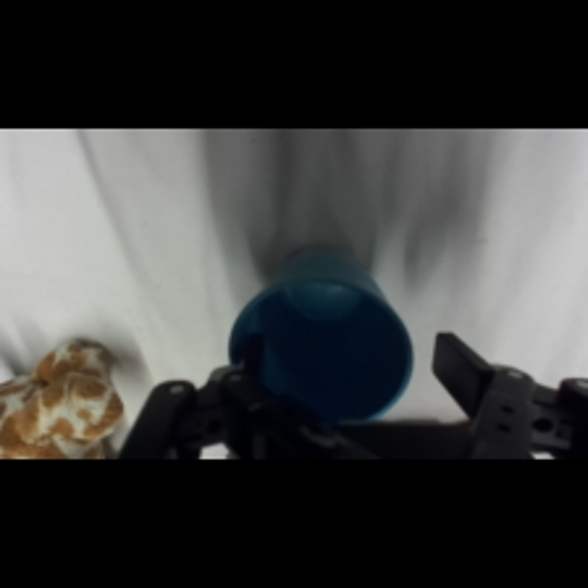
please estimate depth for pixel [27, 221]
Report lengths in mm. 200 millimeters
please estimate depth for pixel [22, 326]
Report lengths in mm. 230 millimeters
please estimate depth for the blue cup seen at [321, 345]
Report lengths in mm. 188 millimeters
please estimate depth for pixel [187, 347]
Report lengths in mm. 231 millimeters
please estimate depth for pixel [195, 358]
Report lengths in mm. 234 millimeters
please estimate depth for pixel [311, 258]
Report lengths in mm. 169 millimeters
